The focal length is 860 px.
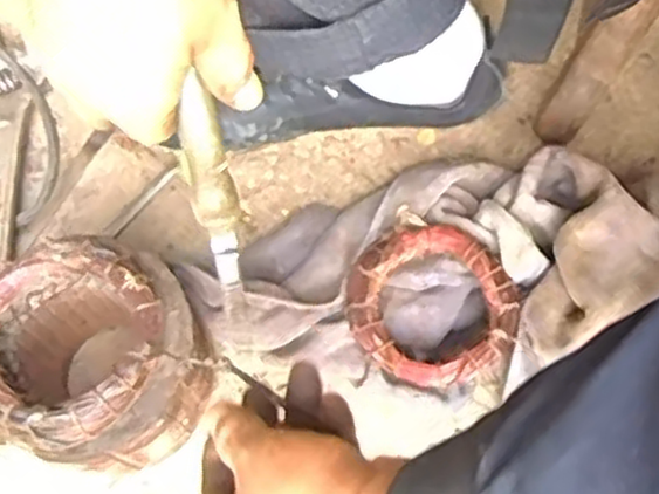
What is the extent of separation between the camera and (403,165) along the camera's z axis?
2.005 ft

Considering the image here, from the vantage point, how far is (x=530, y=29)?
1.497 feet

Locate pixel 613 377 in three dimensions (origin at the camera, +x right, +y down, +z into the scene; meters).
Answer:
(0.088, 0.040, 0.266)

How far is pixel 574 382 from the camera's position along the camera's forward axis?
0.915ft

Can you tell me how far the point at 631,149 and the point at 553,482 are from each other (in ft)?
1.378

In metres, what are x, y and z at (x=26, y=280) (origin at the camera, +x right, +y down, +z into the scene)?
(-0.163, 0.018, 0.461)

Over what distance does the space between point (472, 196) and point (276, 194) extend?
0.453 feet

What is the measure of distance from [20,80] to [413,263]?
0.301 m

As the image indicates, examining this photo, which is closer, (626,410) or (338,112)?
(626,410)

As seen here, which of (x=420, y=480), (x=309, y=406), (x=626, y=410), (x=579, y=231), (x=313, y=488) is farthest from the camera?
(x=579, y=231)

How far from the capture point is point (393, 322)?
0.562m

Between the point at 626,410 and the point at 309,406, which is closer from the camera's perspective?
the point at 626,410

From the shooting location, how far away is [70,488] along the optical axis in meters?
0.542

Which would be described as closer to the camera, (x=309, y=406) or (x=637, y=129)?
(x=309, y=406)

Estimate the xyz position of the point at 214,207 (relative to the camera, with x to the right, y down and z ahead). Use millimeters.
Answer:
(-55, -19, 409)

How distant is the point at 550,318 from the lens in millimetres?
542

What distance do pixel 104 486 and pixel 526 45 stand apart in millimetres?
369

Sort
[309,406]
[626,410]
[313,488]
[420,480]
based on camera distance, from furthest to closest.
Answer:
[309,406]
[313,488]
[420,480]
[626,410]

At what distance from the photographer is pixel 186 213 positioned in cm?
60.3

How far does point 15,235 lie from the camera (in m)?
0.572

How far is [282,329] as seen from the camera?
560 mm

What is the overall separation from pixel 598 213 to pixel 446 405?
15.7cm

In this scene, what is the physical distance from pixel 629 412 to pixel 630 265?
0.303 meters
